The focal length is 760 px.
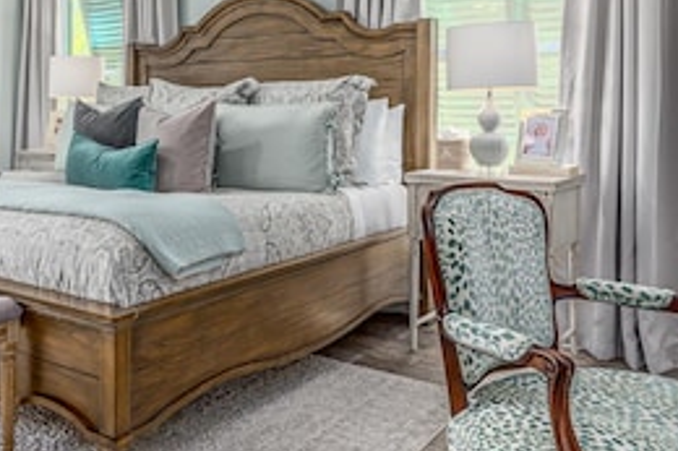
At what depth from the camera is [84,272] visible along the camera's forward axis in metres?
2.38

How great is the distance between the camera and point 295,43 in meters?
4.45

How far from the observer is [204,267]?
2677mm

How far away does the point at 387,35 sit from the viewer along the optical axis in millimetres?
4189

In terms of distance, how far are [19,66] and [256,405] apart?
404 cm

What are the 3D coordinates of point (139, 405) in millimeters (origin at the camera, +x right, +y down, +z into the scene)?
(-641, 563, 2447)

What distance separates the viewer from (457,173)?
3.77m

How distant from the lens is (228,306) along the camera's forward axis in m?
2.82

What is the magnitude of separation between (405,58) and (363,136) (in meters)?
0.50

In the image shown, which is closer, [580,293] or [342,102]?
[580,293]

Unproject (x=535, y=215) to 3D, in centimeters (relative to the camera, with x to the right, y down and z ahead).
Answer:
(50, -4, 220)

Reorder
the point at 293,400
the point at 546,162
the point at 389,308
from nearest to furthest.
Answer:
the point at 293,400 < the point at 546,162 < the point at 389,308

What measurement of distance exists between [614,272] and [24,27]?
14.9ft

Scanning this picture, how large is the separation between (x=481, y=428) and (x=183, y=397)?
1.17 meters

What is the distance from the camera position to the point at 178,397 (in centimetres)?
263

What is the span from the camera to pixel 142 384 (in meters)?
2.44

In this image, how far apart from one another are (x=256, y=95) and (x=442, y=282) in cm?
251

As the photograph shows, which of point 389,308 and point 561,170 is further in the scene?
point 389,308

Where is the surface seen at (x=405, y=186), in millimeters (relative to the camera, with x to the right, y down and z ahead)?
(307, -214, 4008)

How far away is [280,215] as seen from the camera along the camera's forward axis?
318cm

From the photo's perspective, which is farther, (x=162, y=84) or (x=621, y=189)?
(x=162, y=84)

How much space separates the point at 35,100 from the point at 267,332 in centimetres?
367

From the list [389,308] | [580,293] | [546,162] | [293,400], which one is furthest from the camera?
[389,308]
